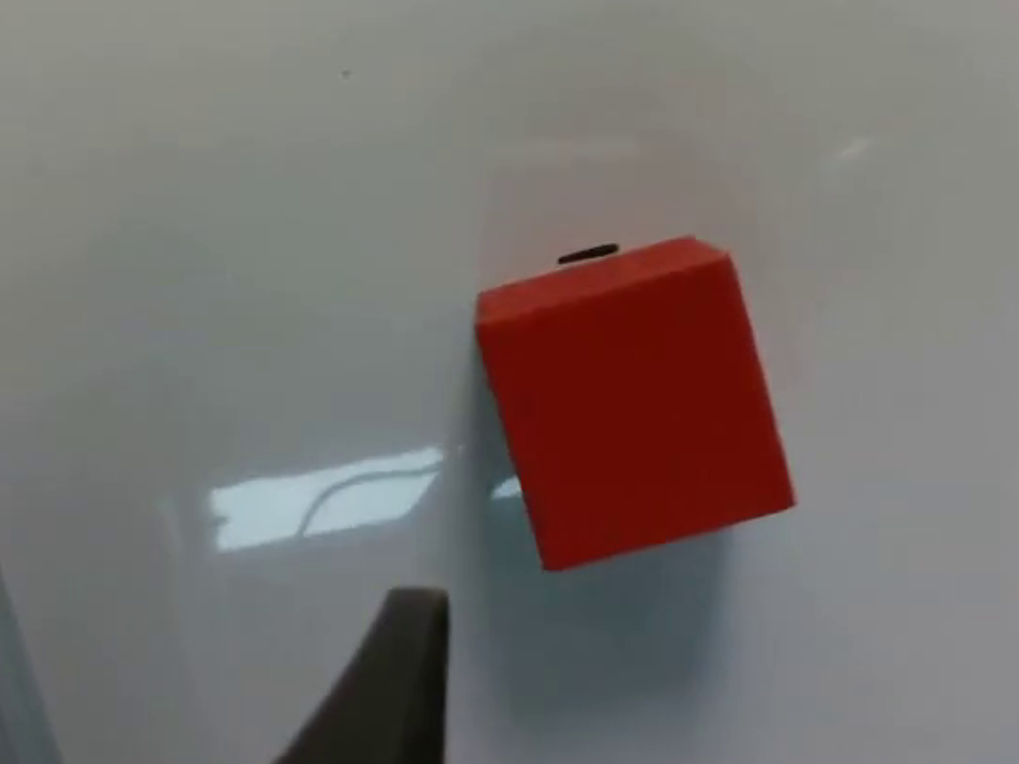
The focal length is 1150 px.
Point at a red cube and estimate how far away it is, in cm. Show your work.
Pixel: (624, 369)
Edge pixels: (507, 434), (758, 366)
Span in the image = √((758 - 507)² + (434 - 366)²) = 260 px
Physical span ≈ 4.8 cm
Distance = focal length × physical span / span in the image = 1150 × 4.8 / 260 = 21.2 cm
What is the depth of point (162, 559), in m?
0.274
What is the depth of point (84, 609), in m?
0.276
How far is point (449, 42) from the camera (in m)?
0.257
